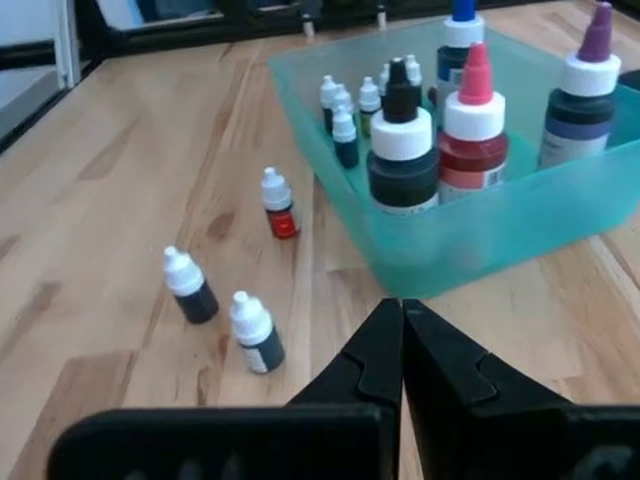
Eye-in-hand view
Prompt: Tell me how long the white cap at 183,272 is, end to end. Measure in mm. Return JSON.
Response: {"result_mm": 27}

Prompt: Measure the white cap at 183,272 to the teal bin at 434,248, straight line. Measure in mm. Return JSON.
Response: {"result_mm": 127}

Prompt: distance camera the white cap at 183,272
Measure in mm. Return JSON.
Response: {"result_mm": 221}

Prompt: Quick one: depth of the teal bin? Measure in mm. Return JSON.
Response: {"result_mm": 209}

